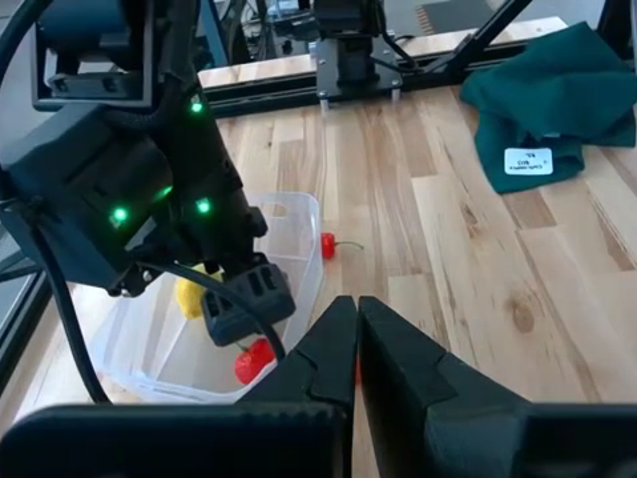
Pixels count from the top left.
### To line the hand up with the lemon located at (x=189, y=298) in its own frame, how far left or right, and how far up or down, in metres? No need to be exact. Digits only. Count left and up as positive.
0.14, -0.13

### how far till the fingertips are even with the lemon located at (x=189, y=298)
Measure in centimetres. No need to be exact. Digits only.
27

